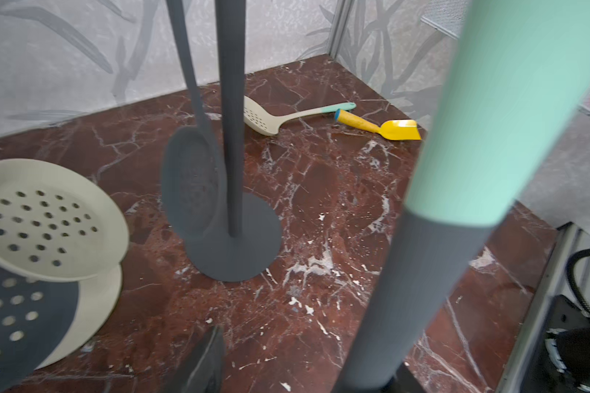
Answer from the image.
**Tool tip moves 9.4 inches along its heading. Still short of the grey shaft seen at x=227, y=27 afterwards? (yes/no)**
no

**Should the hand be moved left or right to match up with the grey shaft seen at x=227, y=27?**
left

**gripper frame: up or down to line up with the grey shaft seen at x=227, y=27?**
up

